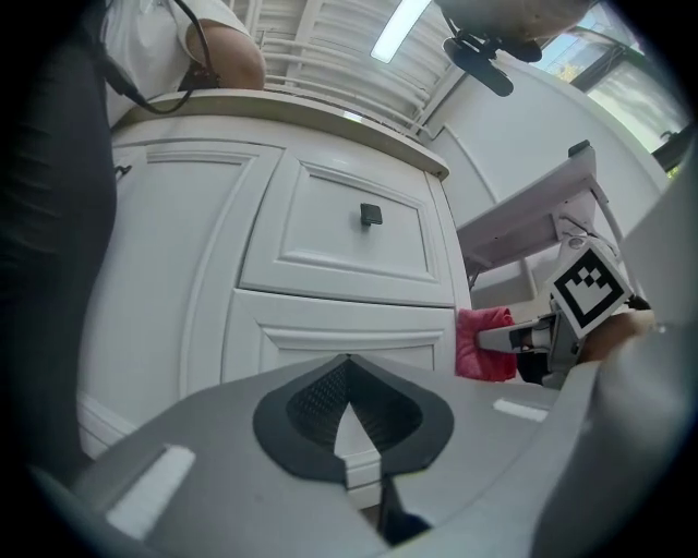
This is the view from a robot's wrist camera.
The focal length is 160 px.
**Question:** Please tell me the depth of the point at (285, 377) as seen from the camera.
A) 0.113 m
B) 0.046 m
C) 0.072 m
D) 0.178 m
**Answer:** C)

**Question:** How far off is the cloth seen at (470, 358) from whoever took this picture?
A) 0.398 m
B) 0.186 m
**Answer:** B)

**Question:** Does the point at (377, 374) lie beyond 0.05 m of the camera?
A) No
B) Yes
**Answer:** B)

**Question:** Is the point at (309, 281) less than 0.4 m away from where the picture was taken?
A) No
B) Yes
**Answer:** B)

